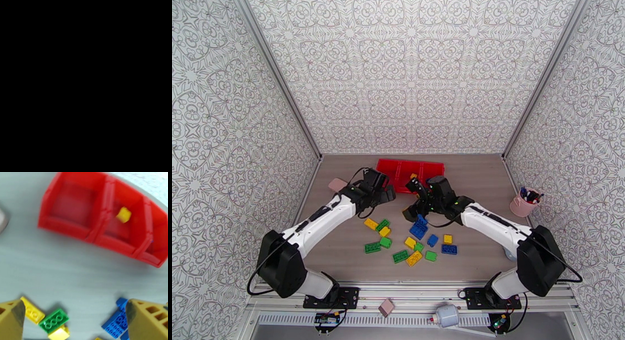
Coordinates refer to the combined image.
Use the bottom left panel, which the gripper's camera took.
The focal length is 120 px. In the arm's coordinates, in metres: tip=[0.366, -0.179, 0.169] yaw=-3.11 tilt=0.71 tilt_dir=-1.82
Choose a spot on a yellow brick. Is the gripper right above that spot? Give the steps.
Yellow brick: pixel (123, 214)
Where the gripper would land: (56, 288)
Error right in the image ≈ 0.174 m
Error up in the image ≈ 0.188 m
Image right, in the arm's axes = (cos(yaw), sin(yaw)) = (cos(-3.11), sin(-3.11)) = (-1.000, -0.032)
Image up, in the arm's axes = (-sin(yaw), cos(yaw)) = (0.032, -1.000)
Move = error right × image right + error up × image up = 0.174 × (-1.000, -0.032) + 0.188 × (0.032, -1.000) = (-0.168, -0.194) m
New position = tip + move = (0.366, -0.179) + (-0.168, -0.194) = (0.198, -0.373) m
Distance to move = √((-0.168)² + (-0.194)²) = 0.257 m
Lined up (within 0.02 m)? 0.257 ≥ 0.02, so no
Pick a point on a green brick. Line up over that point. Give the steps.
Green brick: pixel (54, 321)
Where the gripper would land: (56, 288)
Error right in the image ≈ -0.007 m
Error up in the image ≈ -0.074 m
Image right, in the arm's axes = (cos(yaw), sin(yaw)) = (cos(-3.11), sin(-3.11)) = (-1.000, -0.032)
Image up, in the arm's axes = (-sin(yaw), cos(yaw)) = (0.032, -1.000)
Move = error right × image right + error up × image up = -0.007 × (-1.000, -0.032) + (-0.074) × (0.032, -1.000) = (0.005, 0.074) m
New position = tip + move = (0.366, -0.179) + (0.005, 0.074) = (0.371, -0.105) m
Distance to move = √(0.005² + 0.074²) = 0.074 m
Lined up before the move (within 0.02 m)? 0.074 ≥ 0.02, so no
